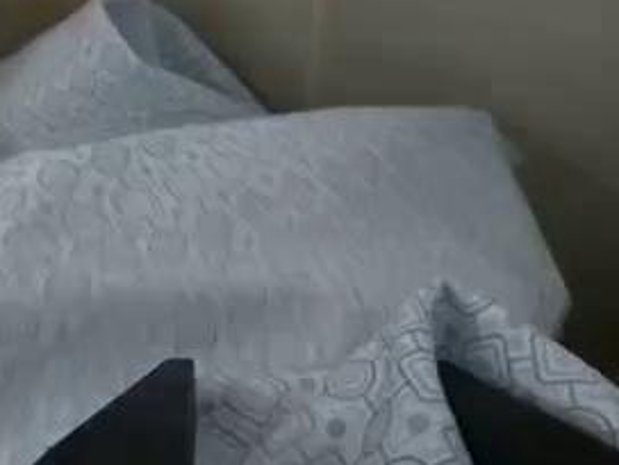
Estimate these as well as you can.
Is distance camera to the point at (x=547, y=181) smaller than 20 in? Yes.
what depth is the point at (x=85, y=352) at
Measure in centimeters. Approximately 13.3 cm.
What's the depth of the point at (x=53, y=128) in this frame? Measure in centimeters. Approximately 20.9 cm.
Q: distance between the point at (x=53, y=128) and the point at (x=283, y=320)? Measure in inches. Approximately 4.3 in.
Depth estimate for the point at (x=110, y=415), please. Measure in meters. Approximately 0.082 m.
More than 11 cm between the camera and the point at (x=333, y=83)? Yes.
